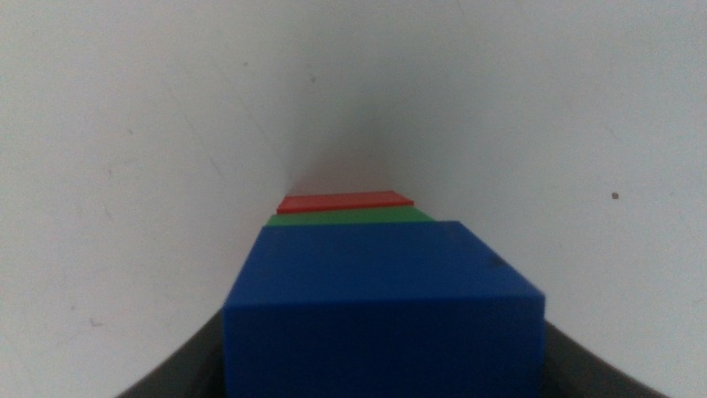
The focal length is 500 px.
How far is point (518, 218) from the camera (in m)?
0.234
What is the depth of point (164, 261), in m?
0.223
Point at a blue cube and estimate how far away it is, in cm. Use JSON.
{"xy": [379, 310], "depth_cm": 8.8}
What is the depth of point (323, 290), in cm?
9.3
